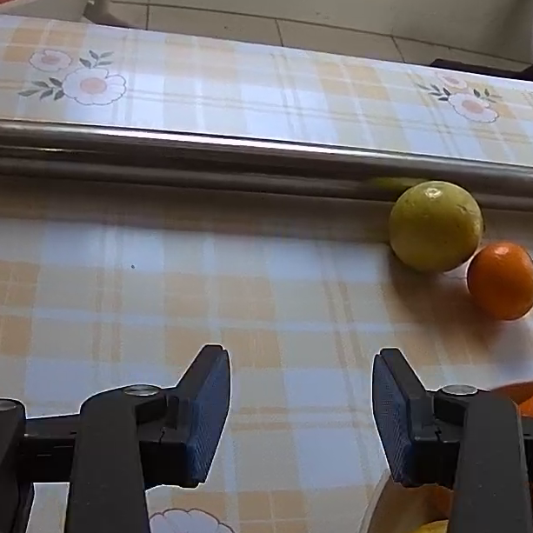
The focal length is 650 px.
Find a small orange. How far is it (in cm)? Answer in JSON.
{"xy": [502, 282], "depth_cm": 29.6}
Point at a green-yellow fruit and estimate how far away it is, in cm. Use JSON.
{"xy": [436, 227], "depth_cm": 30.5}
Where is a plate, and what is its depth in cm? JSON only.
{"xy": [397, 508], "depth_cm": 20.9}
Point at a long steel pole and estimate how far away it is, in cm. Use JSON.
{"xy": [136, 151], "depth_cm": 30.0}
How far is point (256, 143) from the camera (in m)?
0.318
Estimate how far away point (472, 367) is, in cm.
28.7
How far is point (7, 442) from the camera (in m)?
0.080
